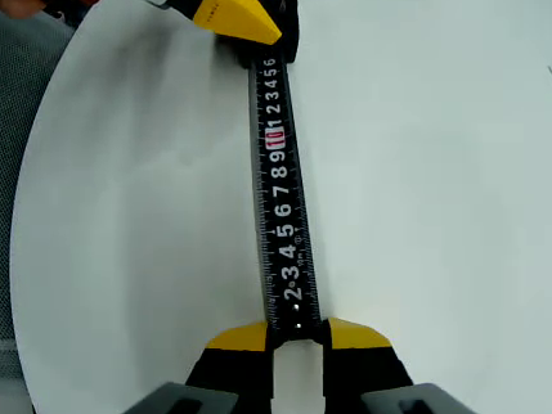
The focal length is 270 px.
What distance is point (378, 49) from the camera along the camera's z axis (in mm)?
165

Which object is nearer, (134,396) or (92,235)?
(134,396)

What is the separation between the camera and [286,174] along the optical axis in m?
0.129

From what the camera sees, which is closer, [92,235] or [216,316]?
[216,316]

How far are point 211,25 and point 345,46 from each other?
10.1 cm

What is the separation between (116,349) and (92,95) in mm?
205

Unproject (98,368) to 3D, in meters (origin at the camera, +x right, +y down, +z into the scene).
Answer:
(-0.121, 0.109, 0.128)

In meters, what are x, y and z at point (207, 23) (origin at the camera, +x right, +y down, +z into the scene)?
(-0.040, -0.099, 0.120)

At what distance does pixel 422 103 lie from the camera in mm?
150

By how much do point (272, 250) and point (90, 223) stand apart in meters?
0.130

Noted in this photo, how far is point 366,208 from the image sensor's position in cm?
13.7

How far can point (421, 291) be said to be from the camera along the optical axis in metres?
0.123

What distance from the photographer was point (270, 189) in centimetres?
12.8

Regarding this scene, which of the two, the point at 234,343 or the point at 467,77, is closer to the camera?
the point at 234,343

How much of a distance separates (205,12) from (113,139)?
0.367 feet

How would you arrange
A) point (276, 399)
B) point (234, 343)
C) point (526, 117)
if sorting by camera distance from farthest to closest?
point (526, 117) → point (276, 399) → point (234, 343)

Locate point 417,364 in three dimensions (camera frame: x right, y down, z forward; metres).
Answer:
(0.073, 0.086, 0.112)

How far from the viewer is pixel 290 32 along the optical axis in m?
0.142

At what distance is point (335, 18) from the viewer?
0.179 m

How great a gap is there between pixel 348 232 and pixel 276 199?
1.63 inches

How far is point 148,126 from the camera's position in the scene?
0.168 m

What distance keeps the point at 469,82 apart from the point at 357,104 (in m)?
0.101

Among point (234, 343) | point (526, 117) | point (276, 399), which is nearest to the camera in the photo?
point (234, 343)
